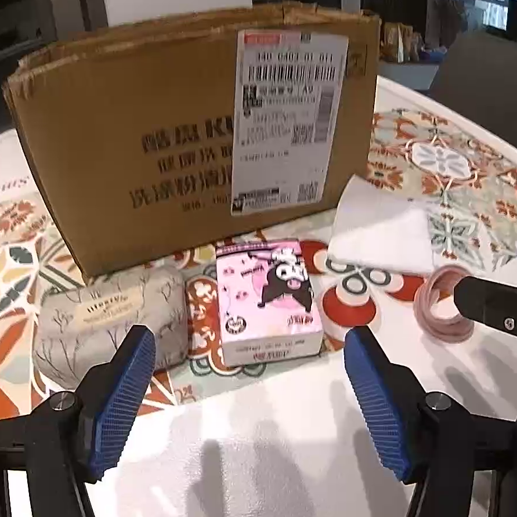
### Quick one: depth of the pink tissue pack near 268,305?
179 mm

### What's the length of the vector from the pink tissue pack near 268,305 to the cardboard box near 126,116?
126 mm

### check: width of the pink tissue pack near 268,305 < 110 mm? True or false?
true

